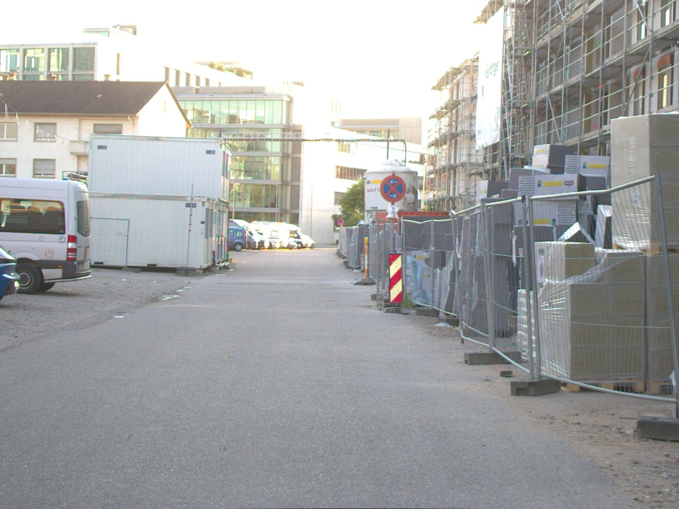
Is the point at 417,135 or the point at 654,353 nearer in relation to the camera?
the point at 654,353

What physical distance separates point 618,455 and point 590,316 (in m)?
4.32

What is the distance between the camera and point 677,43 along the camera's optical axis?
37563mm

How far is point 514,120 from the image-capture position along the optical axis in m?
64.9

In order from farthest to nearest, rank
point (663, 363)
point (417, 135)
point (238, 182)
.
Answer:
point (417, 135), point (238, 182), point (663, 363)

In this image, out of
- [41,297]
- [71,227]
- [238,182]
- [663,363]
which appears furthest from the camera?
[238,182]

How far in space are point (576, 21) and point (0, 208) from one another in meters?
28.7

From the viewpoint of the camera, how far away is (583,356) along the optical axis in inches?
581

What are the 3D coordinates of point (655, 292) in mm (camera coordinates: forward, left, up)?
(14841, -3222, -388)

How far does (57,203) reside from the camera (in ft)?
109

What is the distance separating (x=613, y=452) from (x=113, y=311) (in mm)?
18291

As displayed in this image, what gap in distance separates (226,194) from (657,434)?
50526mm

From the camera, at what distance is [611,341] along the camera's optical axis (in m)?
14.8

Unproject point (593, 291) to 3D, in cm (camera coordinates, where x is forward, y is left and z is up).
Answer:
(1478, -259, -38)

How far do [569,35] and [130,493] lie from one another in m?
44.8

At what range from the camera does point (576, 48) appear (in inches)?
2160

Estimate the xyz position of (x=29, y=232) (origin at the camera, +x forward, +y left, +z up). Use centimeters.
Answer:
(3304, 703, 51)

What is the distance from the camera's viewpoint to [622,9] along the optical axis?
45035 mm

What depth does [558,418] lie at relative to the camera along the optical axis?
12.7 metres

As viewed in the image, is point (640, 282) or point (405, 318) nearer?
point (640, 282)

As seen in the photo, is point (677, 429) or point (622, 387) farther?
point (622, 387)

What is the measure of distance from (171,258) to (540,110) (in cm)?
1677

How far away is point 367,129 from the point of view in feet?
245
